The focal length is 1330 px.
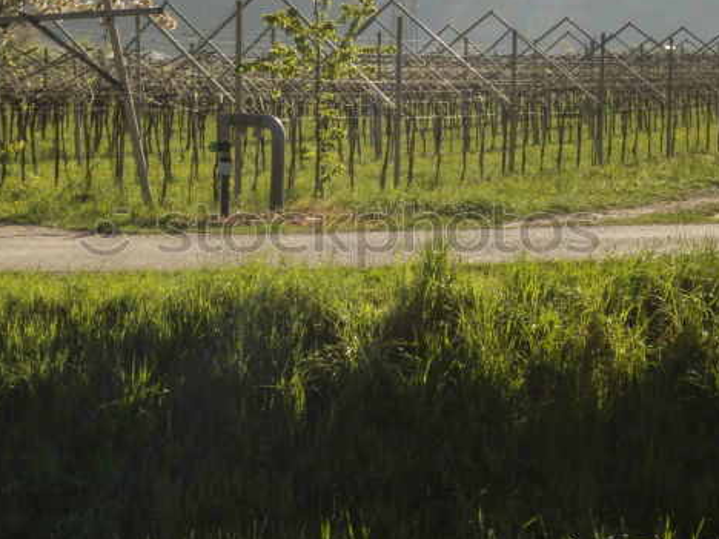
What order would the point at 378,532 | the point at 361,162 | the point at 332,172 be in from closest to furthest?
the point at 378,532
the point at 332,172
the point at 361,162

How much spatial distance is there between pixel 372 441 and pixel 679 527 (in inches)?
60.9

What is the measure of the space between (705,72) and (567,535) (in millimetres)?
31010

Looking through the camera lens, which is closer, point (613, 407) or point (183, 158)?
point (613, 407)

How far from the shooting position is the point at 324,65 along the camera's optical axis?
17.4 m

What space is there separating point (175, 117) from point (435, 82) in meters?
10.4

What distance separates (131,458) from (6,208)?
737 cm

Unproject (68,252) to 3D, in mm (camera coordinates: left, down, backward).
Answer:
(2233, -130, -10131)

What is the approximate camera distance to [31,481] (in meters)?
6.65

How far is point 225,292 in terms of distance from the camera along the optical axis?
7.55 m

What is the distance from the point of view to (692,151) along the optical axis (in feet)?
90.4

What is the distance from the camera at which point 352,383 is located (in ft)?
22.9

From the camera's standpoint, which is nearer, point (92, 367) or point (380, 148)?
point (92, 367)

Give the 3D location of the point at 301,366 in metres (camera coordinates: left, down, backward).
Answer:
(0.31, 0.51, -7.02)

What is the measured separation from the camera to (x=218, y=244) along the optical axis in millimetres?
10561

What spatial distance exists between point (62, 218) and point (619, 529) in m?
7.72

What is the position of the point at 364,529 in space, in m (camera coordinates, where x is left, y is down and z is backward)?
(-0.02, 1.18, -6.08)

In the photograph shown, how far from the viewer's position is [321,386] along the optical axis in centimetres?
702

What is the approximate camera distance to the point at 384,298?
7.53 m

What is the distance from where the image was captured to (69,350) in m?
7.23

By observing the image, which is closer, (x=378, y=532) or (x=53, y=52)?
(x=378, y=532)

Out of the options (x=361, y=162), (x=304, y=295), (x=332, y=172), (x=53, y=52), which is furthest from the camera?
(x=53, y=52)

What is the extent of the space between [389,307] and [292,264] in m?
1.21
